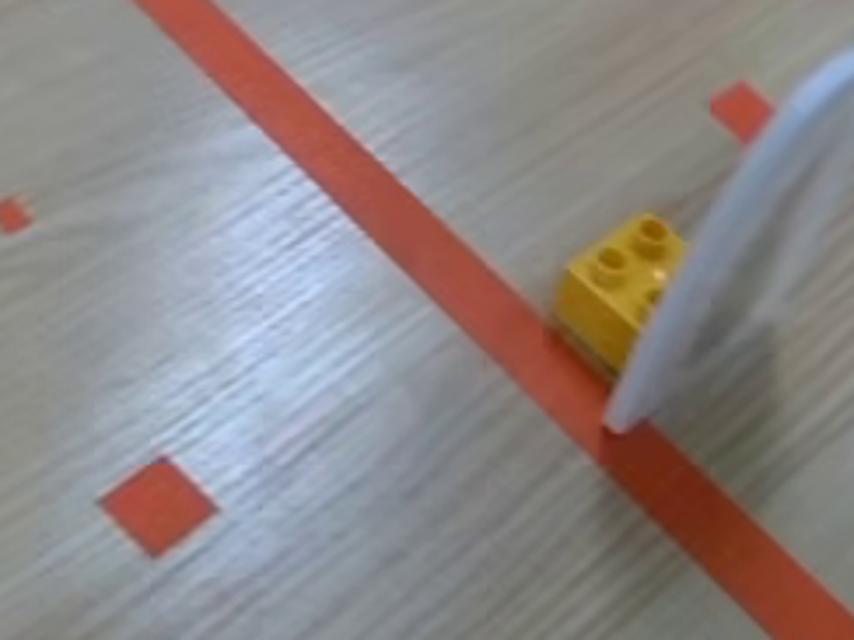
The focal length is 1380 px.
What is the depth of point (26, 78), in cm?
38.7
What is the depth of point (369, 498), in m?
0.32
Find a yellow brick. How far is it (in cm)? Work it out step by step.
Pixel: (624, 281)
Endpoints: (576, 352), (647, 215)
Size in pixels = √((647 - 576)² + (352 - 215)²) = 154 px
Physical size ≈ 3.9 cm
Distance = focal length · physical size / size in pixels = 1380 · 3.9 / 154 = 34.9 cm
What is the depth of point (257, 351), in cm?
34.0
